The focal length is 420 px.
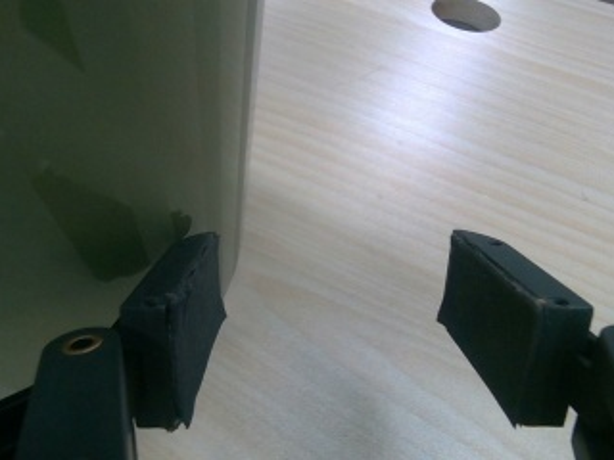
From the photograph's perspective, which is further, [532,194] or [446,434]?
[532,194]

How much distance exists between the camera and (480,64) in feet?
0.875

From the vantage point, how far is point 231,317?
0.154 m

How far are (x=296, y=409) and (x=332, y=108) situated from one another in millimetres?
156

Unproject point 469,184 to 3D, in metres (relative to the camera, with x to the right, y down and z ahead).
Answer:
(0.079, -0.022, 0.204)

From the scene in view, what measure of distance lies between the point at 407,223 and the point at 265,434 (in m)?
0.105

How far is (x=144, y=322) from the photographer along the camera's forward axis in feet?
0.214

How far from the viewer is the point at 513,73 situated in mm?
263

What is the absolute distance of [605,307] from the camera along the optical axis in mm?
172

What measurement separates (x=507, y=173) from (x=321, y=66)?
12.1cm

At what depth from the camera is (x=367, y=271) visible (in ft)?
0.560

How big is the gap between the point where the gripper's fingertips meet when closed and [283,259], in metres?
0.059

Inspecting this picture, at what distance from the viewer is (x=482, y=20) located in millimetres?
307

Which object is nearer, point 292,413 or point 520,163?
point 292,413

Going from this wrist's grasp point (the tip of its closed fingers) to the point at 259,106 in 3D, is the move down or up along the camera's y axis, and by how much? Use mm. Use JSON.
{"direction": "up", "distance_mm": 75}

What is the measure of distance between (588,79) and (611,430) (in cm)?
27.4

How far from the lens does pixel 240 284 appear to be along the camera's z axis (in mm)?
161

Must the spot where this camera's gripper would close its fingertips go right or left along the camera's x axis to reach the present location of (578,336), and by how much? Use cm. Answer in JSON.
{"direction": "right", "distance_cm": 4.0}

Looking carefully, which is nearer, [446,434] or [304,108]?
[446,434]

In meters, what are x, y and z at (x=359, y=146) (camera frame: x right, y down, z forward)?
(0.027, -0.042, 0.212)

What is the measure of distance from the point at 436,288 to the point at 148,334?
0.426 ft

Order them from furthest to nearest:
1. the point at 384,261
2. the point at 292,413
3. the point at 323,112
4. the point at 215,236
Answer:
the point at 323,112, the point at 384,261, the point at 292,413, the point at 215,236

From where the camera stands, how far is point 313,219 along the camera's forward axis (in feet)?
0.600

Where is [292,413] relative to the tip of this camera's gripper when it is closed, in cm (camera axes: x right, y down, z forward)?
(-1.0, 5.2, 2.5)

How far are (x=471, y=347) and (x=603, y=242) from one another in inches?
5.55

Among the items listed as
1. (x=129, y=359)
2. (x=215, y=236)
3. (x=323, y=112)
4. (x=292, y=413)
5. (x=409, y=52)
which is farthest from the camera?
(x=409, y=52)

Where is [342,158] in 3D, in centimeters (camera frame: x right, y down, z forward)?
(1.7, -3.5, 20.6)
